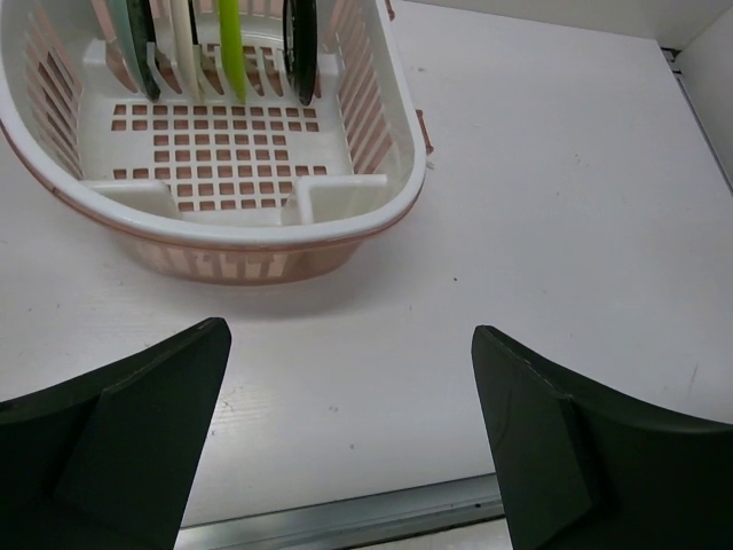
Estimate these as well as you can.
**What's the length of the vector from the rack at <265, 235> to the metal rail at <343, 516>?
A. 275 mm B. 183 mm C. 620 mm D. 413 mm**
A

**Farther one, the rack at <265, 235> or the metal rail at <343, 516>?
A. the rack B. the metal rail**
B

**What distance separates the spot at <221, 211> from the camera?
A. 292 mm B. 485 mm**
B

**How far away does the spot at <144, 72> sit from the point where this was shot?
A. 468 mm B. 1182 mm C. 743 mm**
A

**Quick one: depth of the spot at <425, 476>?
A. 450 mm B. 831 mm C. 243 mm D. 1537 mm**
A

**distance from camera to the spot at <420, 24>?
A. 693 mm B. 1223 mm C. 393 mm**
A

